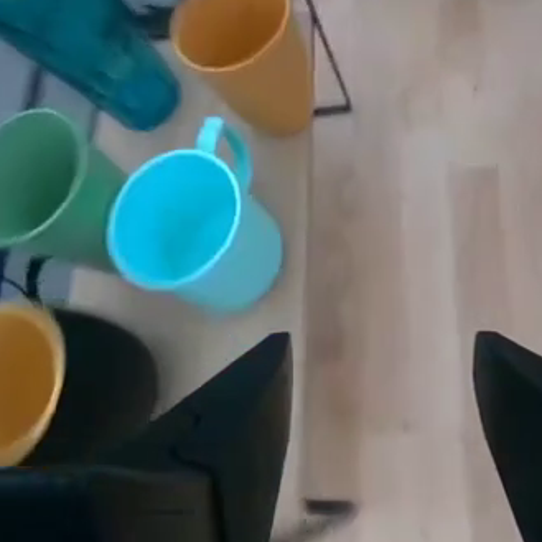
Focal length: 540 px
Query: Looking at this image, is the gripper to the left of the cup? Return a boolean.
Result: False
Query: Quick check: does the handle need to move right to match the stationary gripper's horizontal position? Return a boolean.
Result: True
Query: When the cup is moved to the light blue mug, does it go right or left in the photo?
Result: Right.
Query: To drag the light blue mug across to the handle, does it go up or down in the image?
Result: Up.
